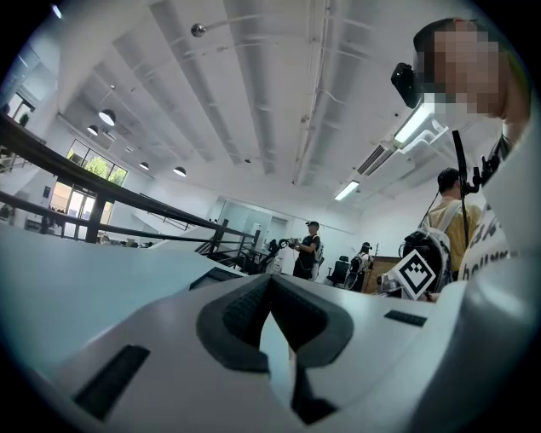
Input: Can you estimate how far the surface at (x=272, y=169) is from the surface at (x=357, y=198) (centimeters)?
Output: about 326.2 cm
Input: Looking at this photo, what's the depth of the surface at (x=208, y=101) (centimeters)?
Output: about 240.6 cm
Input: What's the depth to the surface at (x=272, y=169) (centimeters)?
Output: about 469.7 cm
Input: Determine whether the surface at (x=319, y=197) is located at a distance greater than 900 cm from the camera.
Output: no
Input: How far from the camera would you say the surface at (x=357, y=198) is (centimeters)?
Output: about 397.6 cm
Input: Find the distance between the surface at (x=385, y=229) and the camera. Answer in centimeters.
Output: about 300.0 cm
